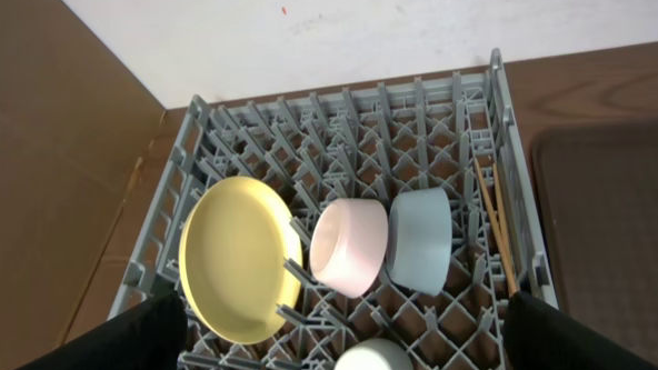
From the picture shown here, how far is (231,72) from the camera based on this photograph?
2.242 feet

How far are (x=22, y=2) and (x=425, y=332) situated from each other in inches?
28.60

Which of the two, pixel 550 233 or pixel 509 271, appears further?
pixel 550 233

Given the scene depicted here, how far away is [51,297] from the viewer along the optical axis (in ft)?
1.817

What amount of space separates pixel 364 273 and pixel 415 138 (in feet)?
0.835

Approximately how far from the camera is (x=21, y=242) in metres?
0.520

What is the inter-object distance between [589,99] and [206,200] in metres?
0.545

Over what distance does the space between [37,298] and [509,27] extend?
2.661 feet

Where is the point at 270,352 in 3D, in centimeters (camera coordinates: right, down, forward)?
(-7.1, 20.4, 43.9)

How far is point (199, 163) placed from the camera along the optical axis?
1.944 feet

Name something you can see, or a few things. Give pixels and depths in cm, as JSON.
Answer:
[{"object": "rack", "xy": [348, 117], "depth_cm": 59.3}]

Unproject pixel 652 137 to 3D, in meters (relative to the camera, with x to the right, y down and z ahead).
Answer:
(0.424, -0.063, 0.455)

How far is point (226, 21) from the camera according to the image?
23.43 inches

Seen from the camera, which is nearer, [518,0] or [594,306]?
[594,306]

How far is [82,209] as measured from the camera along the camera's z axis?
60.8cm

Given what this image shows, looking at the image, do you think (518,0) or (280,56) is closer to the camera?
(518,0)

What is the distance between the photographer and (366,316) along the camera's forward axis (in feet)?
1.446

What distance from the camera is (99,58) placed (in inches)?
25.79
